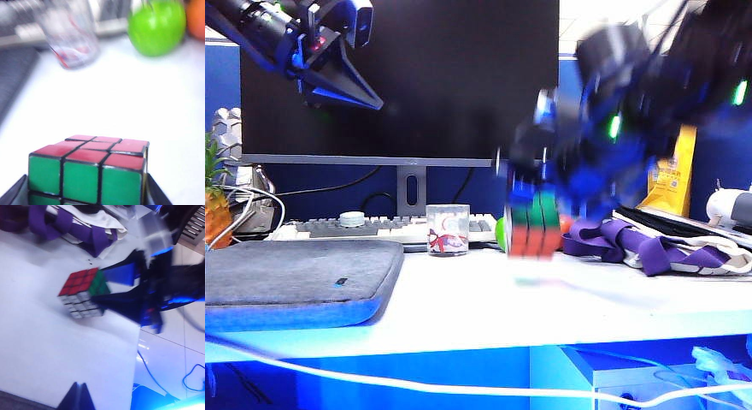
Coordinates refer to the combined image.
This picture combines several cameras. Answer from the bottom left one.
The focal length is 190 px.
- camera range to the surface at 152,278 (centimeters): 29.1
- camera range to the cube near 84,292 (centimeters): 28.8
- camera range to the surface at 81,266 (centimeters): 43.7
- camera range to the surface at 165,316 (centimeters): 150.0
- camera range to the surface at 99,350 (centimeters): 35.1
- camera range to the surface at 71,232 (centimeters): 42.8
